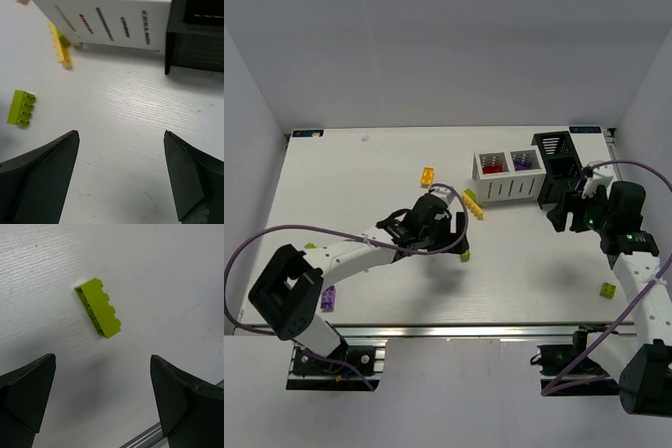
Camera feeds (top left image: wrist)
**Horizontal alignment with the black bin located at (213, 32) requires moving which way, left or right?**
Confirmed: right.

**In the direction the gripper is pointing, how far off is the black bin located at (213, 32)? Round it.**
Around 0.10 m forward.

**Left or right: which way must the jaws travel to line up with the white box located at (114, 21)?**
left

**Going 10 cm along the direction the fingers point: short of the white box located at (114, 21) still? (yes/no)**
yes

